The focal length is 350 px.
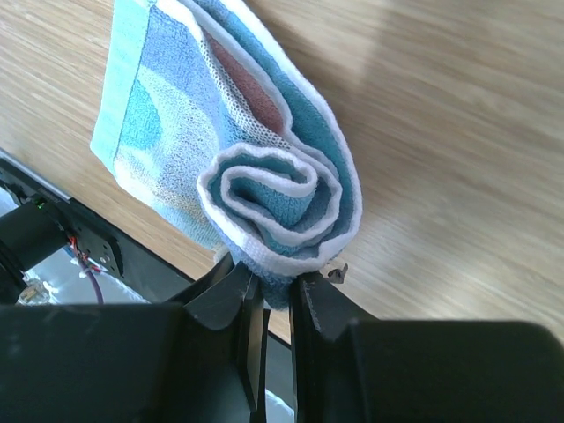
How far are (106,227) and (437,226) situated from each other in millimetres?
322

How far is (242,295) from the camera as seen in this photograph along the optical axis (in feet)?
0.295

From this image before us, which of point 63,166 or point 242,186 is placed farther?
point 63,166

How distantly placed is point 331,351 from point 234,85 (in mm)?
108

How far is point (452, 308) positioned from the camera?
0.564 ft

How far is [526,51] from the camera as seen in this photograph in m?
0.099

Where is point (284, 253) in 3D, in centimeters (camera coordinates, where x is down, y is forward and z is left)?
(1.4, 11.6, 0.0)

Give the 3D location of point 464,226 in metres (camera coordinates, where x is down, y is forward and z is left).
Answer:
(0.007, 0.142, -0.075)

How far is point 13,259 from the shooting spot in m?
0.349

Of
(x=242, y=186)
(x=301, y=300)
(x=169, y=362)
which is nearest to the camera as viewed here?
(x=169, y=362)

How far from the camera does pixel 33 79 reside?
0.262m

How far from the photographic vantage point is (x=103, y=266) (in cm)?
40.6

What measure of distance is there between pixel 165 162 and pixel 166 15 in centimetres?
6.5

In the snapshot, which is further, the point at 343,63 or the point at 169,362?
the point at 343,63

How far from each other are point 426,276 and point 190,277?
0.714 feet

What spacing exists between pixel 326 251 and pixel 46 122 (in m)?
0.295

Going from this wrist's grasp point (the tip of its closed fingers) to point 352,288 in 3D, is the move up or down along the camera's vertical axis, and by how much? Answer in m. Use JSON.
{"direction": "down", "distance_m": 0.028}

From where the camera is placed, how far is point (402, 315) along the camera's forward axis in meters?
0.195

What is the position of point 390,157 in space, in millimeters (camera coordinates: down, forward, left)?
(-22, 142, -44)

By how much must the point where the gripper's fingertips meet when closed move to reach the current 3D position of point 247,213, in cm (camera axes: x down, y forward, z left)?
(-1.7, -3.2, 0.9)

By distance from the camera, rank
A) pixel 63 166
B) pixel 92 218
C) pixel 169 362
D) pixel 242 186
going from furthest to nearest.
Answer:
pixel 92 218, pixel 63 166, pixel 242 186, pixel 169 362

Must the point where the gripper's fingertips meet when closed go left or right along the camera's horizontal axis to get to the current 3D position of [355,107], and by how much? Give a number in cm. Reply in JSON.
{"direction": "right", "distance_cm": 3.2}

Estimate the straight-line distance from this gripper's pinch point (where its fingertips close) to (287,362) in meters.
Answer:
0.196

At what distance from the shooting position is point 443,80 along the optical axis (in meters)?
0.115

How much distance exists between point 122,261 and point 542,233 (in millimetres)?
381

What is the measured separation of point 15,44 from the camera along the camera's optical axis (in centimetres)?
24.6

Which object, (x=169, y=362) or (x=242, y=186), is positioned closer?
(x=169, y=362)
